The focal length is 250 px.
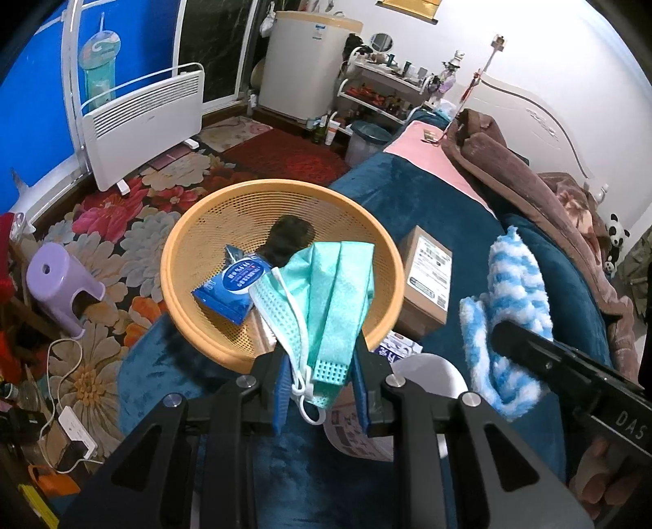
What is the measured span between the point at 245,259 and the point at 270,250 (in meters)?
0.037

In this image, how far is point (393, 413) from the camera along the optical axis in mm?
67

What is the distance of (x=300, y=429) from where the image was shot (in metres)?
0.243

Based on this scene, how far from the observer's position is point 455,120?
0.898 m

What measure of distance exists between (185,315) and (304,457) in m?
0.201

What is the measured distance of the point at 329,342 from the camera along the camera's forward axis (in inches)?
3.90

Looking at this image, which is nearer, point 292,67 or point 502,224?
point 502,224

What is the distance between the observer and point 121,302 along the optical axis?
67.3 cm

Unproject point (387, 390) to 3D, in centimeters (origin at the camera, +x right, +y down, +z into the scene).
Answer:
(2.0, 3.9, 7.4)

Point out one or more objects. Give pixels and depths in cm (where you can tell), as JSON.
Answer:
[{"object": "blue bedspread", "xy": [440, 212], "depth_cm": 62.8}, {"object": "purple stool", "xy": [61, 285]}, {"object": "cardboard box", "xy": [428, 281], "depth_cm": 32.8}, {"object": "mask", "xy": [326, 293], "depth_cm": 10.9}, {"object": "floral rug", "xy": [135, 220], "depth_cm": 86.2}, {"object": "brown blanket", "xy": [530, 195], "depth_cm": 64.9}]

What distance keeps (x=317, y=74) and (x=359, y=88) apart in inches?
12.25

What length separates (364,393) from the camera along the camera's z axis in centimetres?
7.6

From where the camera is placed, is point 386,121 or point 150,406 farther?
point 386,121

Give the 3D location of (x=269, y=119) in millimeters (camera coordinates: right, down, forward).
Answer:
(-401, -1105, 1553)

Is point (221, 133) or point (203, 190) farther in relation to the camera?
point (221, 133)

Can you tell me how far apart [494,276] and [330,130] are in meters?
1.698

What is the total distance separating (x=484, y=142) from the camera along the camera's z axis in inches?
29.89

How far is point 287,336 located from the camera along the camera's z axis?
102 mm
